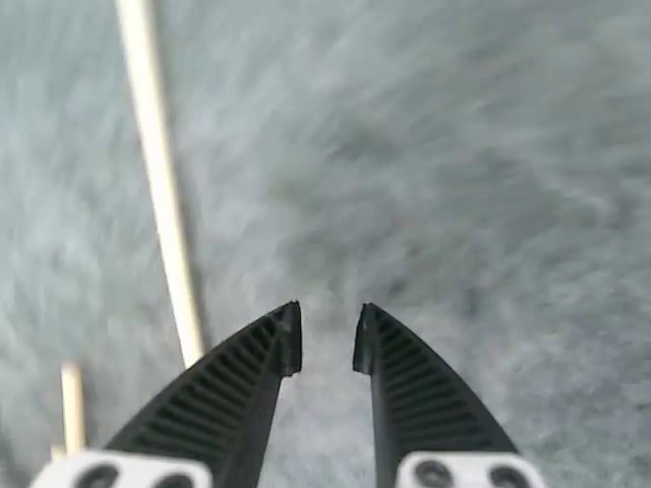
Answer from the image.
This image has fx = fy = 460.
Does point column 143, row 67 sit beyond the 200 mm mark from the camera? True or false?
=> False
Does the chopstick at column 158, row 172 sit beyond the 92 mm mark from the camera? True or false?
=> True
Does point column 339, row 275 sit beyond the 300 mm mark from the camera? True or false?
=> False
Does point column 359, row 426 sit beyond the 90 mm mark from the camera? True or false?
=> True
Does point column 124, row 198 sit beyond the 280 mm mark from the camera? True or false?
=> False
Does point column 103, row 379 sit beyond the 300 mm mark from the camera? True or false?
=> False
